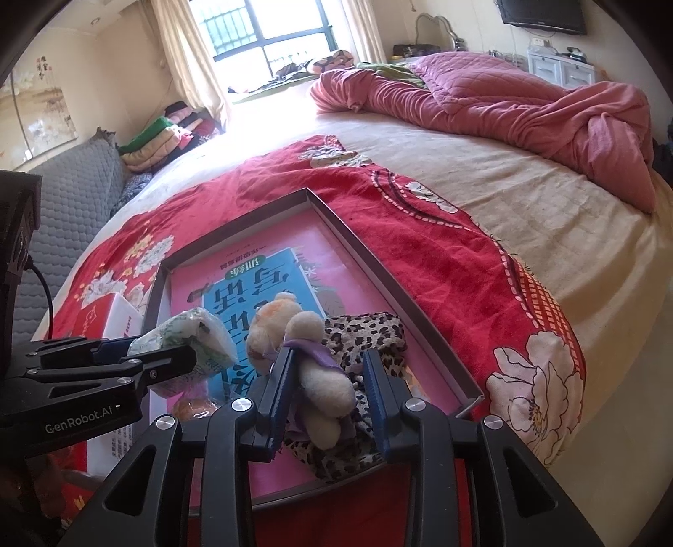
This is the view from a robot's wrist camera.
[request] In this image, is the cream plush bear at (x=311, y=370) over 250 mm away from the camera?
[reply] no
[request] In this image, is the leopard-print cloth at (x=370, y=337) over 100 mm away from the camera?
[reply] yes
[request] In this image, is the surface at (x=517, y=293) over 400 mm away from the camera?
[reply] no
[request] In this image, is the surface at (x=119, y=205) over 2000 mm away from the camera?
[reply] no
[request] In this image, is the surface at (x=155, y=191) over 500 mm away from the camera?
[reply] yes
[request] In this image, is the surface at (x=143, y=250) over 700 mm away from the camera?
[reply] no
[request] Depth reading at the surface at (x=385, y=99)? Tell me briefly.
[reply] Seen from the camera, the surface at (x=385, y=99) lies at a depth of 605 mm.
